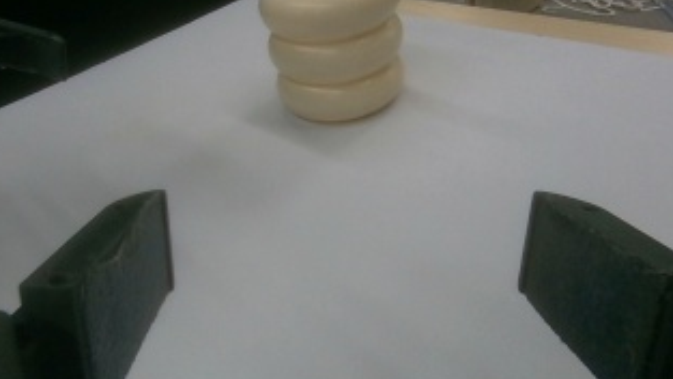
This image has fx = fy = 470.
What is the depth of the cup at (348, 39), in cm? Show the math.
Real size ~ 9.2 cm
Edges: (272, 42), (401, 38)
Apparent size = sqrt((401 - 272)**2 + (42 - 38)**2) = 129 px
Depth = focal length * real size / apparent size = 470 * 9.2 / 129 = 33.5 cm
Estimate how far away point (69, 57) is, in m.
0.518
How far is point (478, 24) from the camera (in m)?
0.503
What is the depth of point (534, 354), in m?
0.193
